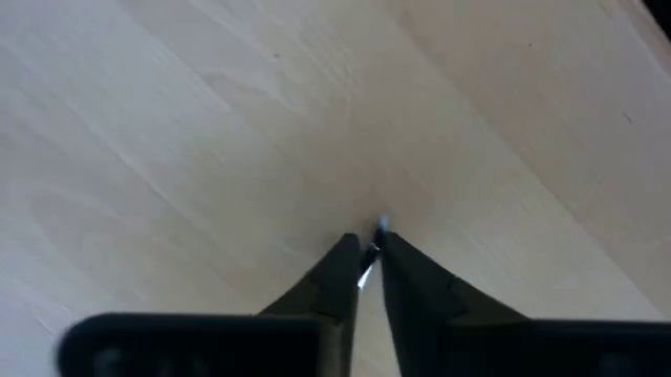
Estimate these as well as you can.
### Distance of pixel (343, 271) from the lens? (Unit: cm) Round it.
8cm.

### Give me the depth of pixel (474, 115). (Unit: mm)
Approximately 90mm.

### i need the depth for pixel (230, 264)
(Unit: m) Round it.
It's about 0.10m away.

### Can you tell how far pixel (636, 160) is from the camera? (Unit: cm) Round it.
I'd estimate 9cm.

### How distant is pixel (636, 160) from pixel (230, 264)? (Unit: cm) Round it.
approx 12cm

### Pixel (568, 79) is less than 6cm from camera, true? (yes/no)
No

